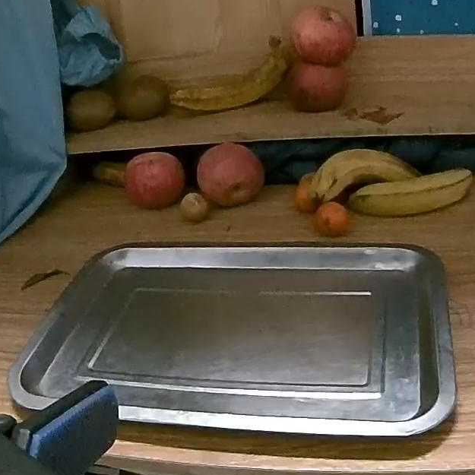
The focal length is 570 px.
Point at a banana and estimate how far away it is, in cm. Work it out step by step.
Position in the image: (242, 90)
Edges: (184, 107), (287, 67)
Size in pixels = sqrt((287 - 184)**2 + (107 - 67)**2) = 110 px
Physical size ~ 12.7 cm
Depth = focal length * physical size / size in pixels = 570 * 12.7 / 110 = 65.8 cm
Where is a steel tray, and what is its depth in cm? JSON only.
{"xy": [263, 337], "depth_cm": 41.1}
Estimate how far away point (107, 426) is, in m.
0.115
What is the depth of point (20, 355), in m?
0.386
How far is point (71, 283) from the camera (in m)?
0.465
